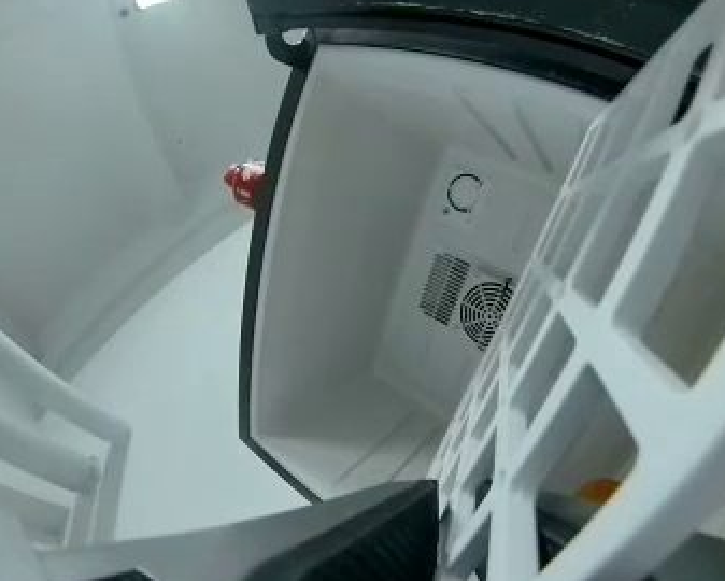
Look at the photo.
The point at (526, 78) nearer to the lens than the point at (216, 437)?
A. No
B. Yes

B

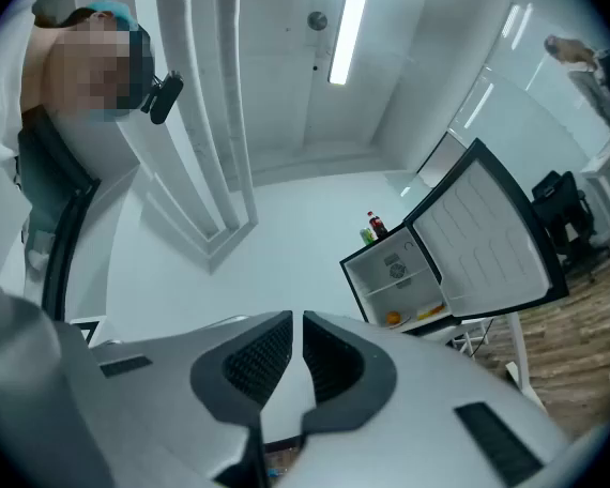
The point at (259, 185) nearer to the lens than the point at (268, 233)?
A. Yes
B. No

B

